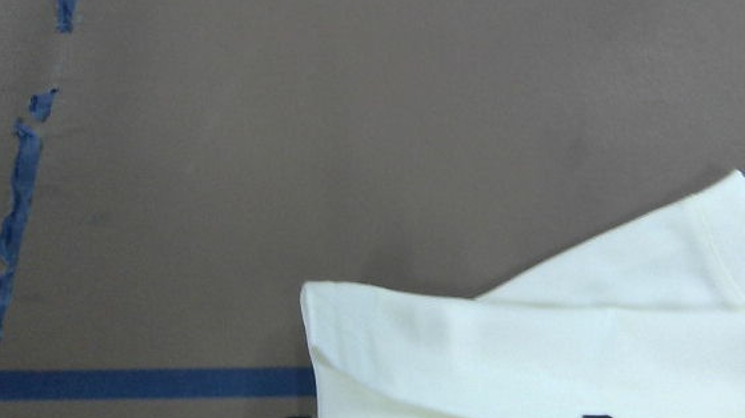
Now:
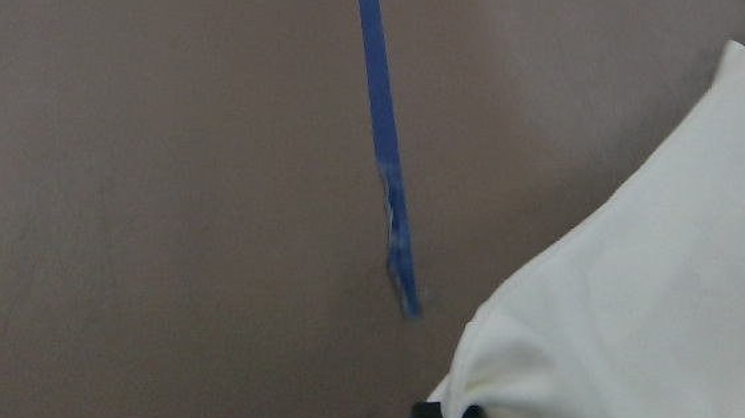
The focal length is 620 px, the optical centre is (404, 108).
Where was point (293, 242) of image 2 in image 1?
out of view
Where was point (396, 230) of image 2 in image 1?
out of view
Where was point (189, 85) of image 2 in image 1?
out of view
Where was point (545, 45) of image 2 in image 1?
out of view
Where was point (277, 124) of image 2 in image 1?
out of view
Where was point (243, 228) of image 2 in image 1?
out of view
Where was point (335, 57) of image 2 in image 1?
out of view
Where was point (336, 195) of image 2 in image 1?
out of view
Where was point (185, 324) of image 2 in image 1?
out of view
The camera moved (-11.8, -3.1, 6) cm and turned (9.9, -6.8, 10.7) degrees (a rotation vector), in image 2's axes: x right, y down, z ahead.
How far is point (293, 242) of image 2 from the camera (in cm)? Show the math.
Same point in image 1: out of view, so can't triangulate
Depth ≈ 24.7 cm
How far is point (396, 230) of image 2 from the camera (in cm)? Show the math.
Same point in image 1: out of view, so can't triangulate
Depth ≈ 24.2 cm
